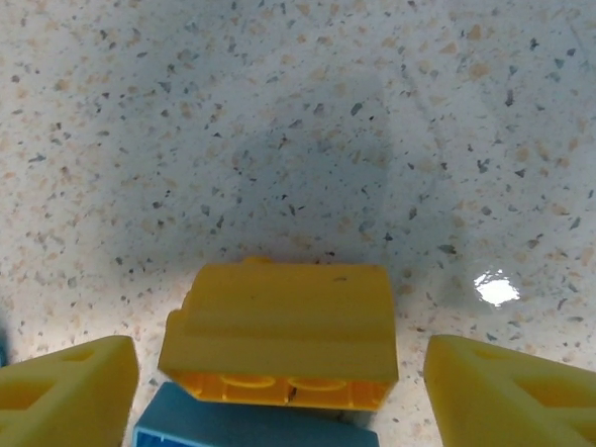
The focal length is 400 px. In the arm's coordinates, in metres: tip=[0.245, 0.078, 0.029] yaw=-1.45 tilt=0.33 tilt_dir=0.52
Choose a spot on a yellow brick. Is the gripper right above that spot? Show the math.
Yellow brick: pixel (283, 317)
Going straight down, the gripper lands at: (280, 355)
Offset right in the picture ≈ 0.002 m
Offset up in the picture ≈ 0.014 m
Picture right, in the arm's axes = (cos(yaw), sin(yaw)) = (cos(-1.45), sin(-1.45)) = (0.121, -0.993)
Picture up, in the arm's axes = (-sin(yaw), cos(yaw)) = (0.993, 0.121)
Move = offset right · picture right + offset up · picture up = 0.002 · (0.121, -0.993) + 0.014 · (0.993, 0.121) = (0.014, 0.000) m
New position = tip + move = (0.245, 0.078) + (0.014, 0.000) = (0.259, 0.078) m
Distance to move = √(0.014² + 0.000²) = 0.014 m
Lined up (within 0.02 m)? 0.014 < 0.02, so yes
